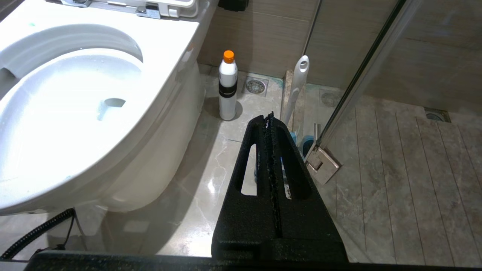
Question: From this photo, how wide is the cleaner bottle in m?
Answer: 0.059

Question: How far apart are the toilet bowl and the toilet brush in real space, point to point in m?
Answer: 0.504

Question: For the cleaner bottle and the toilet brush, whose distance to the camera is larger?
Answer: cleaner bottle

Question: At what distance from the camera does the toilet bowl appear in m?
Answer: 0.617

